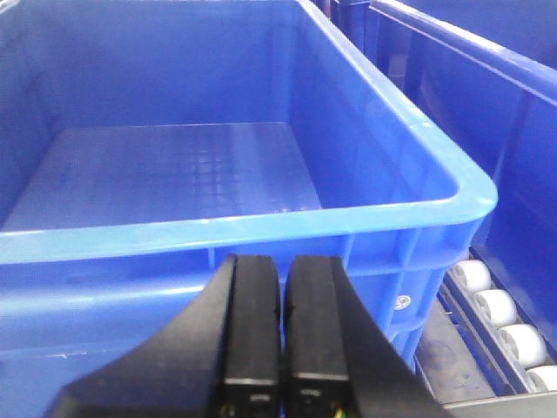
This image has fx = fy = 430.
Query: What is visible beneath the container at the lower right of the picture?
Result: A row of pale rollers in a metal track
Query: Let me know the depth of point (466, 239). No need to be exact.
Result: 18 cm
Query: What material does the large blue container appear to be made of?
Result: Plastic
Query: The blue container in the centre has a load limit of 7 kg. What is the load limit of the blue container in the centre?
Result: 7 kg
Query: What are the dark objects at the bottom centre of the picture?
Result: The gripper's fingers
